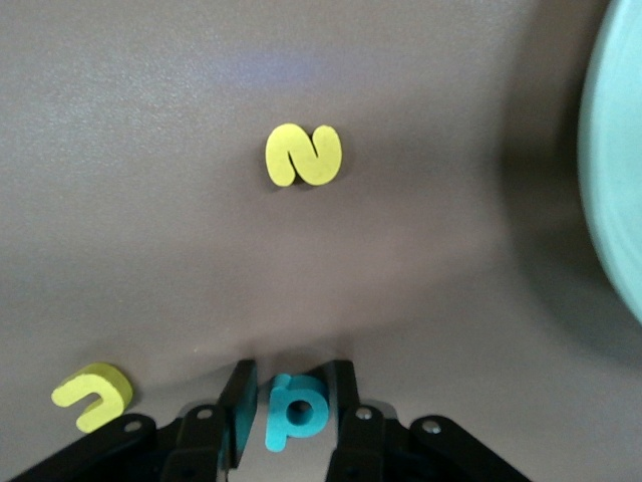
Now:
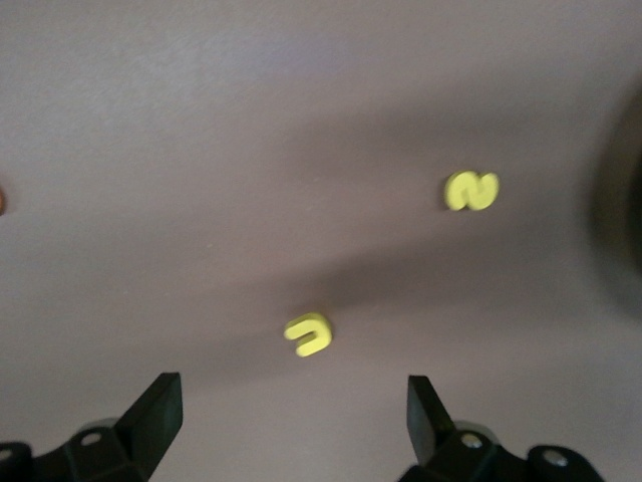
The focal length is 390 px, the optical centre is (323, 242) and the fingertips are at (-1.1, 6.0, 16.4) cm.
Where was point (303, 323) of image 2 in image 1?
[79, 380]
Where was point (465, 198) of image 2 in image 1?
[293, 165]
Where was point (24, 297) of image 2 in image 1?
out of view
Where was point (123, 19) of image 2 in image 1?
out of view
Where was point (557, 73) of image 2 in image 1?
out of view
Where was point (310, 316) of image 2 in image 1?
[92, 368]
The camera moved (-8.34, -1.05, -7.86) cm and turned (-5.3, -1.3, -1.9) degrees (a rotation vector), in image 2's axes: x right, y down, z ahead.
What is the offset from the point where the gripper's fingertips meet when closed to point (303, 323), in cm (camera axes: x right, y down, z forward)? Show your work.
Same point in image 1: (79, 380)
Lens distortion: small
With the camera's turn undone = (79, 380) rotated by (5.3, 1.3, 1.9) degrees = (94, 331)
Parallax in x = 94 − 303 = -209 px
Pixels from centre = 94 − 323 = -229 px
Depth = (focal length × move right − pixels from centre × move ahead) ÷ parallax = (390 × (-8.34) − (-229) × (-7.86)) ÷ (-209) = (-3252.6 − 1799.94) ÷ (-209) = -5052.54 ÷ (-209) = 24.2 cm
Right of the camera = (x − centre x) × depth ÷ focal length = (303 − 323) × 24.2 ÷ 390 = -1.2 cm
Down from the camera = (y − centre y) × depth ÷ focal length = (323 − 242) × 24.2 ÷ 390 = 5.0 cm
Offset = (right, down, depth) − fingertips = (-1.2, 5.0, 24.2) − (-1.1, 6.0, 16.4) = (-0.1, -1.0, 7.8) cm
Between the fingers? no
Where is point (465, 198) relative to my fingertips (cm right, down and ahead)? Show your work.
Same point in image 1: (293, 165)
Lens distortion: small
With the camera's turn undone = (293, 165) rotated by (5.3, 1.3, 1.9) degrees = (305, 126)
Parallax in x = 305 − 465 = -160 px
Pixels from centre = 305 − 323 = -18 px
Depth = (focal length × move right − pixels from centre × move ahead) ÷ parallax = (390 × (-8.34) − (-18) × (-7.86)) ÷ (-160) = (-3252.6 − 141.48) ÷ (-160) = -3394.08 ÷ (-160) = 21.2 cm
Right of the camera = (x − centre x) × depth ÷ focal length = (465 − 323) × 21.2 ÷ 390 = 7.7 cm
Down from the camera = (y − centre y) × depth ÷ focal length = (198 − 242) × 21.2 ÷ 390 = -2.4 cm
Offset = (right, down, depth) − fingertips = (7.7, -2.4, 21.2) − (-1.1, 6.0, 16.4) = (8.8, -8.4, 4.8) cm
Between the fingers? no
